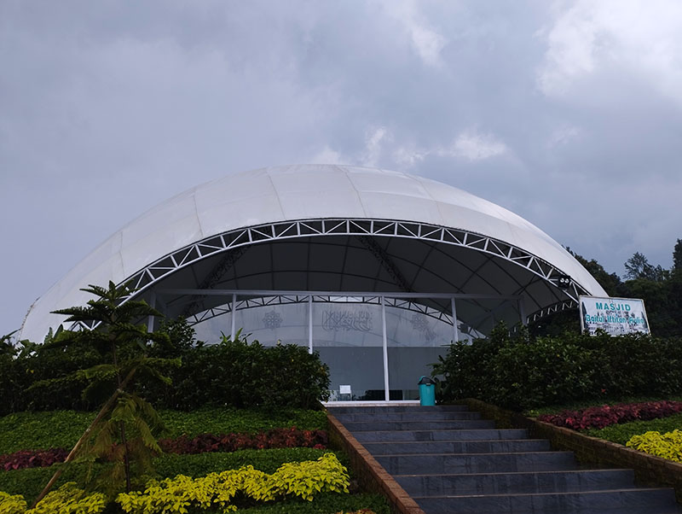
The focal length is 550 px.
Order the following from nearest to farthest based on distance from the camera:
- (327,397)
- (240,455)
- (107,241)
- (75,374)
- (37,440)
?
1. (75,374)
2. (240,455)
3. (37,440)
4. (327,397)
5. (107,241)

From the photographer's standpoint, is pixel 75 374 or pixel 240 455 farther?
pixel 240 455

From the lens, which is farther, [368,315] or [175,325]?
[368,315]

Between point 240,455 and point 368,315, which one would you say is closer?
point 240,455

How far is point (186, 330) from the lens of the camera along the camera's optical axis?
409 inches

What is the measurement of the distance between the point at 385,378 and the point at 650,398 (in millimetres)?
7038

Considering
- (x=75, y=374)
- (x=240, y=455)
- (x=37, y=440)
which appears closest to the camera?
(x=75, y=374)

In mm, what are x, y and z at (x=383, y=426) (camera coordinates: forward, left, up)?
(9602, -733, -2941)

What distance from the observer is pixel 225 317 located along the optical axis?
16.6 m

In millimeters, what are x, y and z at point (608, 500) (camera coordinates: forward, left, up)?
(6285, -3041, -2769)

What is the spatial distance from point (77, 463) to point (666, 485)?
21.2 feet

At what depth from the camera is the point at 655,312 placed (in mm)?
38594

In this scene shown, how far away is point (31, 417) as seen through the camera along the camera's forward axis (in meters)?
9.55

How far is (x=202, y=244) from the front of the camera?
12773 mm

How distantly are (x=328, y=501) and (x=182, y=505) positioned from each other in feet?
4.77

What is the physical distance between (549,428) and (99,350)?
6.68m

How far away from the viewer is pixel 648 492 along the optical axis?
6301 millimetres

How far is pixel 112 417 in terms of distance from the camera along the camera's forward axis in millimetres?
5250

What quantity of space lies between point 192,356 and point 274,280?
35.1 ft

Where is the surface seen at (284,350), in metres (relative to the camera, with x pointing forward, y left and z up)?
(10.18, 1.04, -1.72)

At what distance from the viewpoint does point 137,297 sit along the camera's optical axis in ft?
46.6

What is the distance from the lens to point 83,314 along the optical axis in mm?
5707

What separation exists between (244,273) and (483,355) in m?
10.5
